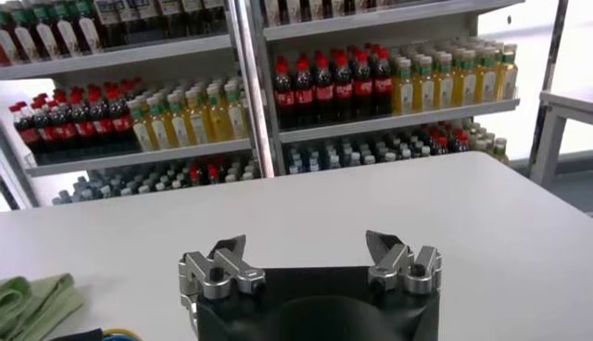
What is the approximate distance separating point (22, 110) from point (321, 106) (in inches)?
43.56

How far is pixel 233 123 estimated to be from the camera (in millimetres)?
1129

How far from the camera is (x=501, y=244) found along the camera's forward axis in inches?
14.88

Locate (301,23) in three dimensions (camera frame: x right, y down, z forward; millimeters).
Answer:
(5, -493, 1003)

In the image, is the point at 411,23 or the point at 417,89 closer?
the point at 417,89

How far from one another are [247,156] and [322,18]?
649 millimetres

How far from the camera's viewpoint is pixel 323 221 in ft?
1.540

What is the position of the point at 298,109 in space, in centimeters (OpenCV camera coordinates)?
(-0.4, -23.6, 112.8)

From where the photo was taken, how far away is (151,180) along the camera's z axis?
1.297 meters

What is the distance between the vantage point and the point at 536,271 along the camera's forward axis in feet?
1.093

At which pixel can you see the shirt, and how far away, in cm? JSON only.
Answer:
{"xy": [32, 302], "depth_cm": 37.6}

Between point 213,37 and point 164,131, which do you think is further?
point 164,131

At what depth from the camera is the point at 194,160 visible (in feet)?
4.413

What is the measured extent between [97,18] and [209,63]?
1.447ft

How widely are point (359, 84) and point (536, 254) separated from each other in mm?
840

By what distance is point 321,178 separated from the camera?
602 millimetres

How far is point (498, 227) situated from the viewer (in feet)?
1.336

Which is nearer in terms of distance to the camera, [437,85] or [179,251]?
[179,251]
